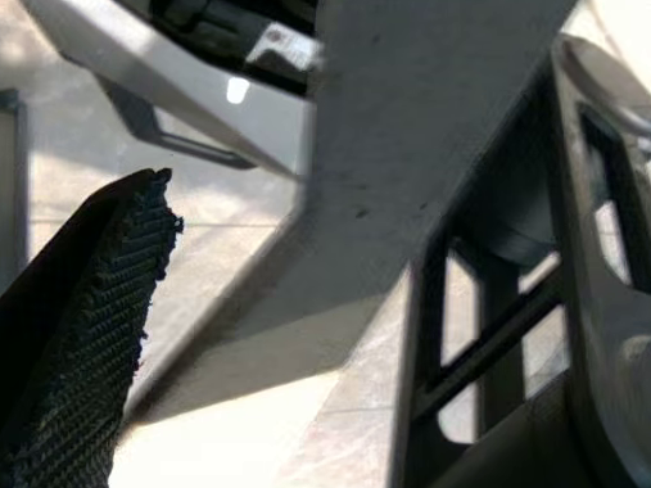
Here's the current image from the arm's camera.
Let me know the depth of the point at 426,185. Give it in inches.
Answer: ~3.4 inches
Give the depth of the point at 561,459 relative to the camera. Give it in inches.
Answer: ~13.5 inches
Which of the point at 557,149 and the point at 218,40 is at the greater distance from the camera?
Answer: the point at 218,40
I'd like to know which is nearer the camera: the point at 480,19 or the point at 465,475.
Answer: the point at 480,19
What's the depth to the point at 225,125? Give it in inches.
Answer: ~34.8 inches
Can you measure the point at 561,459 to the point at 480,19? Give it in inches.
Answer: ~12.1 inches
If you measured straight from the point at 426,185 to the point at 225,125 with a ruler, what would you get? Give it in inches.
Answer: ~32.1 inches
